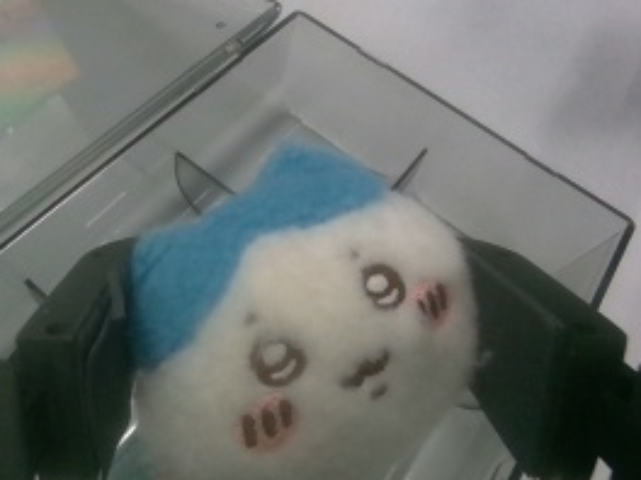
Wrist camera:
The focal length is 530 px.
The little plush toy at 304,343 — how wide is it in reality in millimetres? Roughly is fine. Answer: 56 millimetres
